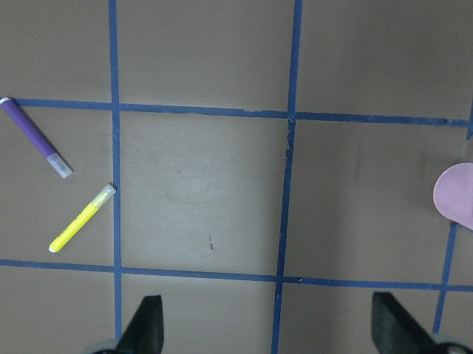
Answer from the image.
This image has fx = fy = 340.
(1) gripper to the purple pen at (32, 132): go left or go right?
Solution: Left, I think.
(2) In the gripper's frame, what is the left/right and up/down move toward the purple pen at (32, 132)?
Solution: It's 30 cm left and 9 cm up in the gripper's frame.
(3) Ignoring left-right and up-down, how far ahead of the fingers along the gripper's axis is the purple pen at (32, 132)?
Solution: Approx. 32 cm.
